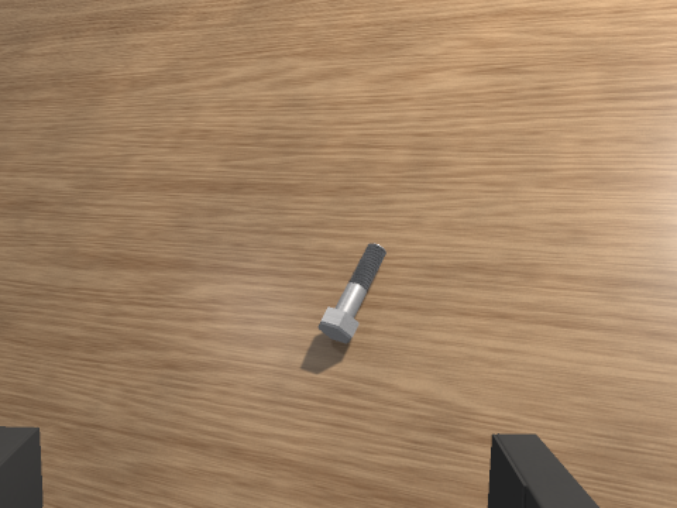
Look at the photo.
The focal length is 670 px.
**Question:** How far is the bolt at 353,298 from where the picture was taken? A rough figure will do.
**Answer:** 9 inches

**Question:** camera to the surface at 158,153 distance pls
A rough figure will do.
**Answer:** 13 inches

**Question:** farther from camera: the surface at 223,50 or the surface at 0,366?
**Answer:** The surface at 223,50

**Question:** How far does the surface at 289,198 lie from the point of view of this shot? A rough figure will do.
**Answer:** 11 inches

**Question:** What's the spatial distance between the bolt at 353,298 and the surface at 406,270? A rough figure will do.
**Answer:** 1 inch

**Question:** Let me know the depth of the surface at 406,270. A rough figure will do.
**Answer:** 10 inches

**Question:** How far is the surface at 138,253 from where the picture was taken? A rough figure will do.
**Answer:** 12 inches

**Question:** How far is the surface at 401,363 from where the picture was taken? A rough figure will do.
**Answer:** 9 inches

